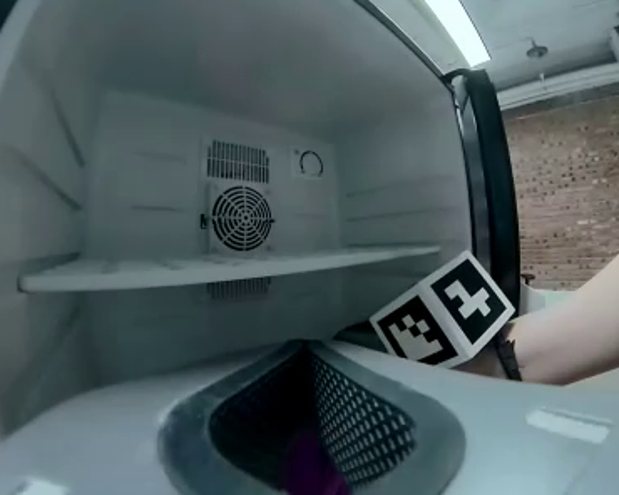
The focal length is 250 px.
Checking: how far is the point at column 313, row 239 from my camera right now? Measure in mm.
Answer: 385 mm.
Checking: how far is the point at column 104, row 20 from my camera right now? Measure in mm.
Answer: 112 mm.
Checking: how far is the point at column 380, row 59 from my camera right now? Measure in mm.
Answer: 204 mm.
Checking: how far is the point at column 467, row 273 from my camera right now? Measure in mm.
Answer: 173 mm.
